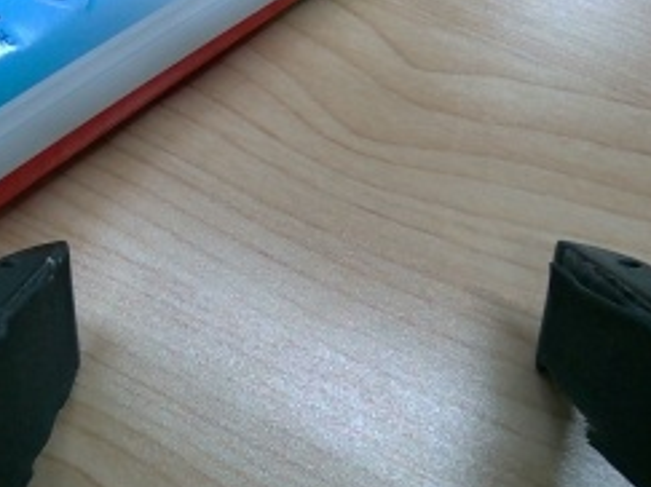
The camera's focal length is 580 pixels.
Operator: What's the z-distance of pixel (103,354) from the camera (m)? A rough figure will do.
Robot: 0.10
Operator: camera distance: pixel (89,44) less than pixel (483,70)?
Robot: yep
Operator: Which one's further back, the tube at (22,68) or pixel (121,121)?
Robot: pixel (121,121)
